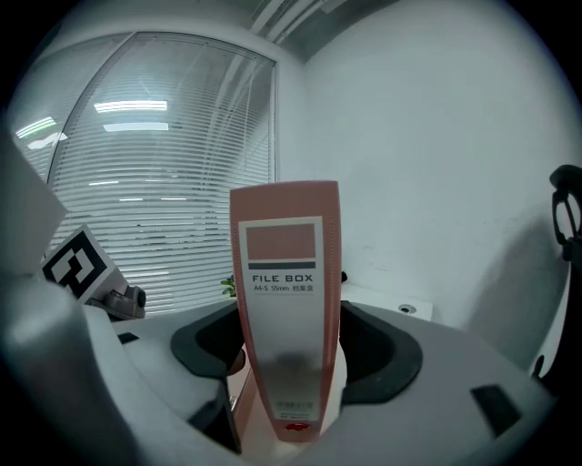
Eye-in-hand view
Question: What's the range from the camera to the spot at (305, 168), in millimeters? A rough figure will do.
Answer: 768 millimeters

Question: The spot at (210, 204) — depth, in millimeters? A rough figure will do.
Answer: 514 millimeters

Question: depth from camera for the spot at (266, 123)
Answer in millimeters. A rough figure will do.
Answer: 674 millimeters

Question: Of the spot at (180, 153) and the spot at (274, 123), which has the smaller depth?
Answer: the spot at (180, 153)

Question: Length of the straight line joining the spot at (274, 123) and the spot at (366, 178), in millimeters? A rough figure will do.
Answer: 591 millimeters

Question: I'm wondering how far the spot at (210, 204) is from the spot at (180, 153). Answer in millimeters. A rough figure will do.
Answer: 251 millimeters

